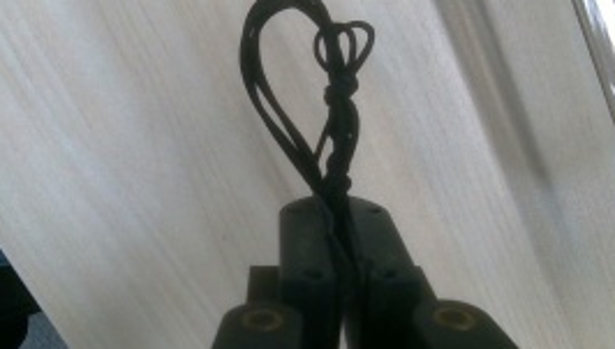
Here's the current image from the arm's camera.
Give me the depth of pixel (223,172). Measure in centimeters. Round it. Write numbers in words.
Sixteen centimetres.
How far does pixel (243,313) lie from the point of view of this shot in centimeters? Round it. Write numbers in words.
Seven centimetres.
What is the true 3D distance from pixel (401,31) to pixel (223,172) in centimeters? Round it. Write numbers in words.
Seven centimetres.
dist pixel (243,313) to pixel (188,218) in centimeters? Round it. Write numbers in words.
Nine centimetres.
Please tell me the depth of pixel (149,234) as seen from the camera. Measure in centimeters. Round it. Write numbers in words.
Sixteen centimetres.
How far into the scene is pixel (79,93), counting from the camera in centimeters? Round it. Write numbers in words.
Fifteen centimetres.
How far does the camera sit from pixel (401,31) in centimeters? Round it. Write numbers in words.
Fifteen centimetres.
